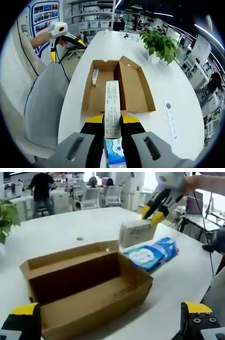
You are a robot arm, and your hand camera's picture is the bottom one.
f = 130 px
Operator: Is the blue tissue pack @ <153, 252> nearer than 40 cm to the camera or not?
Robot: Nope
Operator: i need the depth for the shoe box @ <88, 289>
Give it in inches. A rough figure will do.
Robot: Around 15 in
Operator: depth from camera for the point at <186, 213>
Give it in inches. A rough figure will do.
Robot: Around 33 in
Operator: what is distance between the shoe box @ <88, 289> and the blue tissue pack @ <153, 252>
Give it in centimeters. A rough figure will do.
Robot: Around 30 cm
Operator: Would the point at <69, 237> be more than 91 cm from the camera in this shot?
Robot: Nope
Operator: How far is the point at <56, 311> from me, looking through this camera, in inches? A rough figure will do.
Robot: Around 12 in
